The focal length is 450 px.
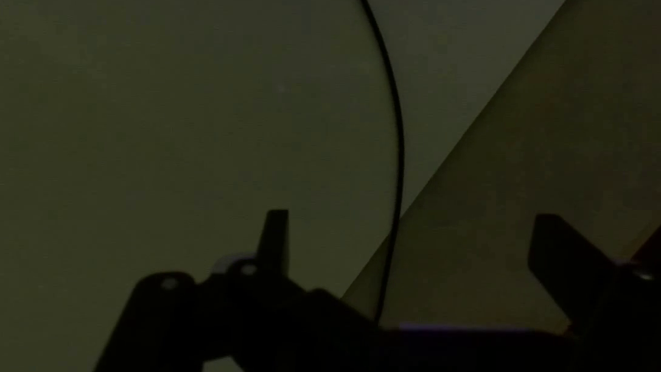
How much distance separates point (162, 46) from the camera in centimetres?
28.9

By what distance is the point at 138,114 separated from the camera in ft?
0.98

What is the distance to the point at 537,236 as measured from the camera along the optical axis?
15.7cm

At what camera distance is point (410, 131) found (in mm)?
305

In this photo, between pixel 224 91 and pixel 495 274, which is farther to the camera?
pixel 495 274

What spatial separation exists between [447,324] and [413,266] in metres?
0.06

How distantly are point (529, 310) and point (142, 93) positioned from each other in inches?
12.62

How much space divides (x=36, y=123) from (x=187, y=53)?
111mm

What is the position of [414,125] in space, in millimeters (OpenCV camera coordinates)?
(58, -41, 304)

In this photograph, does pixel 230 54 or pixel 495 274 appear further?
pixel 495 274

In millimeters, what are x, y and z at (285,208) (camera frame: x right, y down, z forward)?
(-32, 16, 314)

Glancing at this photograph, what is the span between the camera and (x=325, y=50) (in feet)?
0.96

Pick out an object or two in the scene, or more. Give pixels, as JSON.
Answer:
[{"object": "cable", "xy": [401, 139]}]

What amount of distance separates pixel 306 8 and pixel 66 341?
0.29m

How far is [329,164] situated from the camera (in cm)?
30.8

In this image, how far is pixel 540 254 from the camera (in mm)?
154

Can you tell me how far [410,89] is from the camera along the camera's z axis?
299 mm

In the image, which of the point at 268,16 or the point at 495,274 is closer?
the point at 268,16
